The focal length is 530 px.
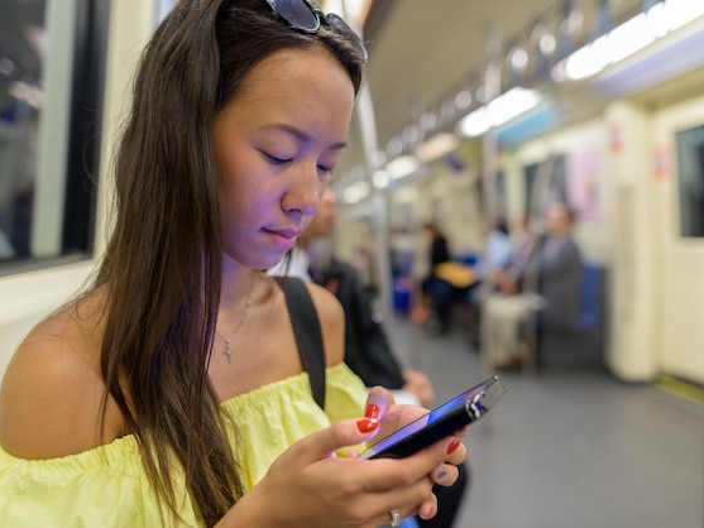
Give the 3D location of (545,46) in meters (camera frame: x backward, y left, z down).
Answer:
(-3.04, -1.12, -1.26)

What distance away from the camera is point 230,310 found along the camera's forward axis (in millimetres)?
845

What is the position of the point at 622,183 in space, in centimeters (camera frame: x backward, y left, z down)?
(-415, -213, -63)

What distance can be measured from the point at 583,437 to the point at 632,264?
5.43 feet

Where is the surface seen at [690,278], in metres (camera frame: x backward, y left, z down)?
(-3.85, -2.47, 0.11)

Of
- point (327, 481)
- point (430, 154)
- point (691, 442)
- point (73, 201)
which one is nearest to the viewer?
point (327, 481)

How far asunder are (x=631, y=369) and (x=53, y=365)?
14.5 feet

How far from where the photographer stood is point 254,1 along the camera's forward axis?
67 cm

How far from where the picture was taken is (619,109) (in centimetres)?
408

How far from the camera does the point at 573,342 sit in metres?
4.85

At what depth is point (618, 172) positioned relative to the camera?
4.19 meters

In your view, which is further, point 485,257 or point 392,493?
point 485,257

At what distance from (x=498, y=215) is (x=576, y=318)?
1.73 metres

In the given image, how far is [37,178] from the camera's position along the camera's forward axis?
1.63 m

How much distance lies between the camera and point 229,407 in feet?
2.42

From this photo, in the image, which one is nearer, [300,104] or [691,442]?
[300,104]

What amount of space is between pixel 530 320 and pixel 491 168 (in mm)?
1837

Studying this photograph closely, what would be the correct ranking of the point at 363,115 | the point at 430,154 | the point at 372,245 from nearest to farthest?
1. the point at 363,115
2. the point at 372,245
3. the point at 430,154

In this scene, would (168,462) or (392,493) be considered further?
(168,462)

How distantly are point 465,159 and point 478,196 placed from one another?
0.57m

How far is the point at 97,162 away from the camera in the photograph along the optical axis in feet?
5.26

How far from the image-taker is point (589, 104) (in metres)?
4.42

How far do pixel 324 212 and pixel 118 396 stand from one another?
54.6 inches
